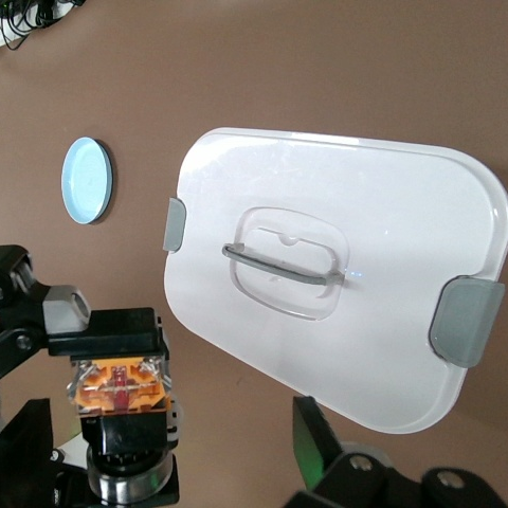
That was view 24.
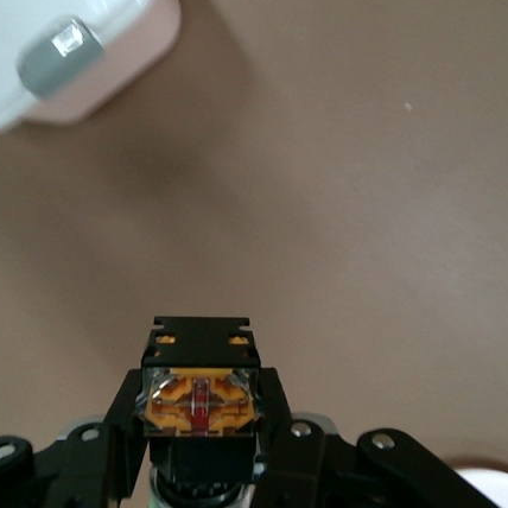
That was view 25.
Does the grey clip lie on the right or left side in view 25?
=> Left.
